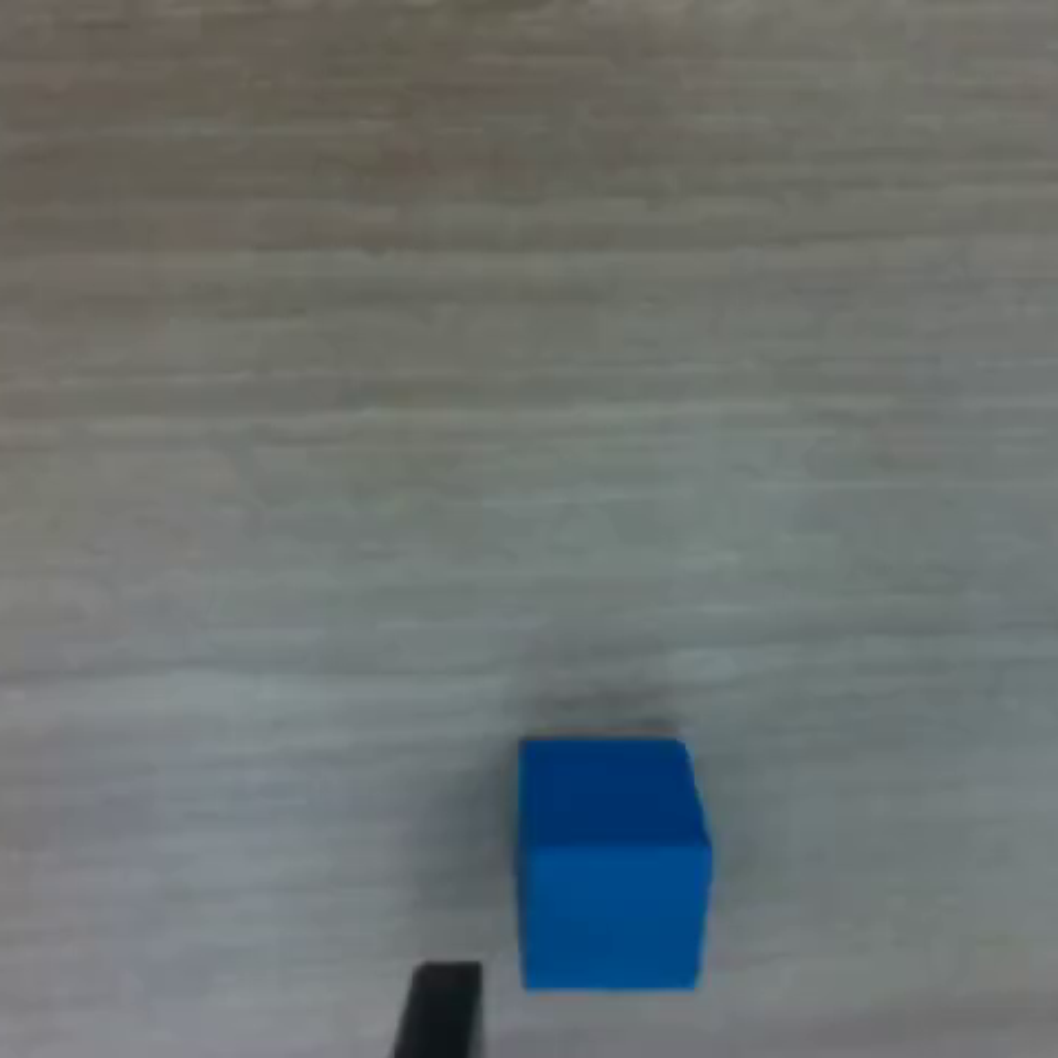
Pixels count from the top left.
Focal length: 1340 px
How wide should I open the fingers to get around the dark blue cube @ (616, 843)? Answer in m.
0.026 metres.
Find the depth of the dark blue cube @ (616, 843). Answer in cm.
18.1 centimetres.
